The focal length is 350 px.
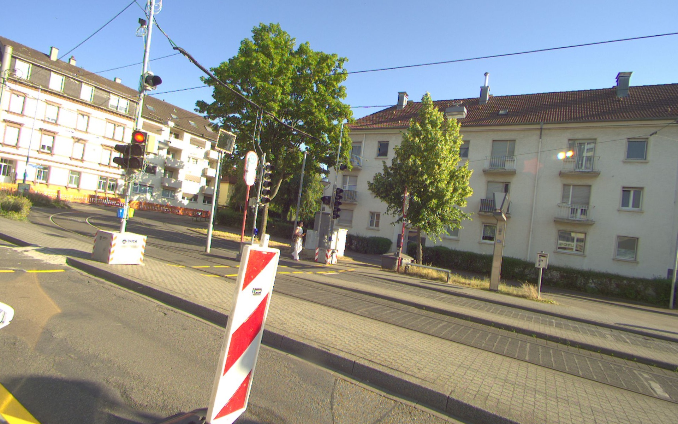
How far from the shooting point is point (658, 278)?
19.8m

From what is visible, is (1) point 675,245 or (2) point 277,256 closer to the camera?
(2) point 277,256

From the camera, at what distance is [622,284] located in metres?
17.6

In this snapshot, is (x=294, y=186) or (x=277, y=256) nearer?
(x=277, y=256)

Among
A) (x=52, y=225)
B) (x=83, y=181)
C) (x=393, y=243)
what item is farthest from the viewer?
(x=83, y=181)

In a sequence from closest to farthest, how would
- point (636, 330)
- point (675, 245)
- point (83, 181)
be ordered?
1. point (636, 330)
2. point (675, 245)
3. point (83, 181)

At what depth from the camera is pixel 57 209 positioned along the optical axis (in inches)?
965

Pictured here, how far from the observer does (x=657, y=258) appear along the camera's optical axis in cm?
2003

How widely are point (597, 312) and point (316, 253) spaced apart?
424 inches

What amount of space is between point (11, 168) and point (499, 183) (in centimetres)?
4824

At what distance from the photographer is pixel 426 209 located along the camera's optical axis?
1482cm

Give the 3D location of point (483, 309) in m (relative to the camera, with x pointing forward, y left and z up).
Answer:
(9.60, -3.94, -2.34)

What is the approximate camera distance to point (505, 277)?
66.1 ft

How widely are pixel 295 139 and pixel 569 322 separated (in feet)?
49.8

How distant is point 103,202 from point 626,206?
46.8m

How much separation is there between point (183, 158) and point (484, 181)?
43.9 meters

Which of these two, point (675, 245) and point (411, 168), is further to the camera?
point (675, 245)

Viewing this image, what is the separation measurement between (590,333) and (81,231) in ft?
57.3

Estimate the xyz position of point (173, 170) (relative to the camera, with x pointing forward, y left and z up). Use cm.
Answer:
(5244, 2507, 732)

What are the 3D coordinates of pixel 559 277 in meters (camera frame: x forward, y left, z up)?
(19.09, -12.01, -2.93)

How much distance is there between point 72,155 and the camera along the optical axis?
134 ft

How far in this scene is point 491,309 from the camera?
32.3 feet

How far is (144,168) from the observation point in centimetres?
781
